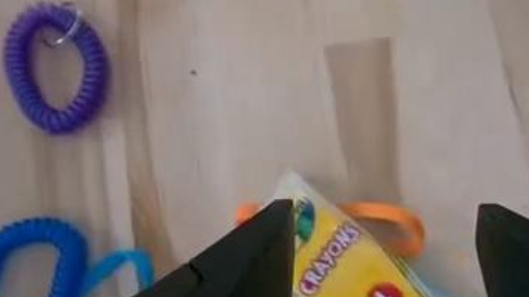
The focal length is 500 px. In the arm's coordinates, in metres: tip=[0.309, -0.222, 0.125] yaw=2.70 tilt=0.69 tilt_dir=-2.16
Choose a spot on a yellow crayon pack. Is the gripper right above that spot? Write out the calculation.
Yellow crayon pack: pixel (358, 283)
Going straight down, the gripper lands at: (339, 269)
Error right in the picture ≈ 0.008 m
Error up in the picture ≈ -0.005 m
Picture right, in the arm's axes = (cos(yaw), sin(yaw)) = (cos(2.70), sin(2.70)) = (-0.904, 0.427)
Picture up, in the arm's axes = (-sin(yaw), cos(yaw)) = (-0.427, -0.904)
Move = error right × picture right + error up × picture up = 0.008 × (-0.904, 0.427) + (-0.005) × (-0.427, -0.904) = (-0.005, 0.008) m
Target = tip + move = (0.309, -0.222) + (-0.005, 0.008) = (0.304, -0.214) m
Distance to move = √((-0.005)² + 0.008²) = 0.009 m
Lined up (within 0.02 m)? 0.009 < 0.02, so yes
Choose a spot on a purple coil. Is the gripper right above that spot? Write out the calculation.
Purple coil: pixel (57, 120)
Going straight down, the gripper lands at: (339, 269)
Error right in the picture ≈ -0.120 m
Error up in the picture ≈ 0.063 m
Picture right, in the arm's axes = (cos(yaw), sin(yaw)) = (cos(2.70), sin(2.70)) = (-0.904, 0.427)
Picture up, in the arm's axes = (-sin(yaw), cos(yaw)) = (-0.427, -0.904)
Move = error right × picture right + error up × picture up = -0.120 × (-0.904, 0.427) + 0.063 × (-0.427, -0.904) = (0.082, -0.108) m
Target = tip + move = (0.309, -0.222) + (0.082, -0.108) = (0.391, -0.330) m
Distance to move = √(0.082² + (-0.108)²) = 0.136 m
Lined up (within 0.02 m)? 0.136 ≥ 0.02, so no
